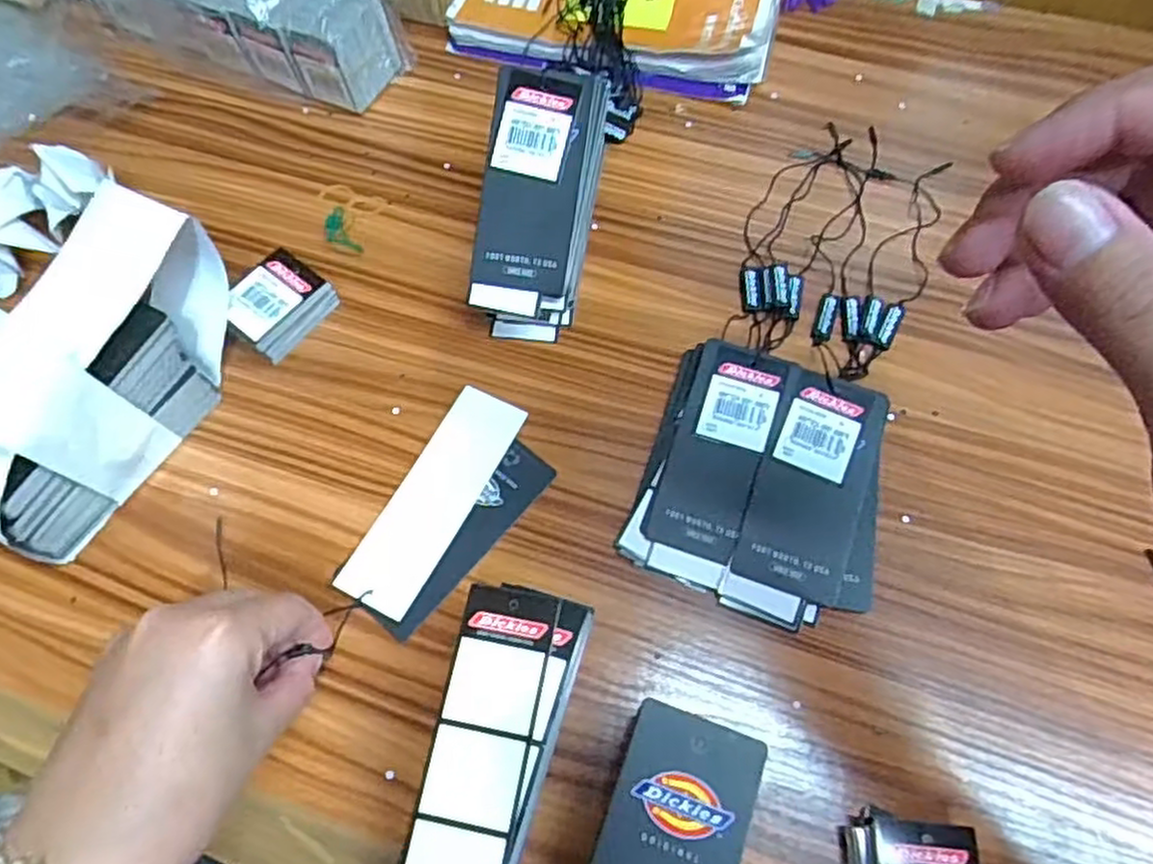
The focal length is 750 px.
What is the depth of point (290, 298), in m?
0.39
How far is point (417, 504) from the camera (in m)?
0.37
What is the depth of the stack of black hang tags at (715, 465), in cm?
36.5
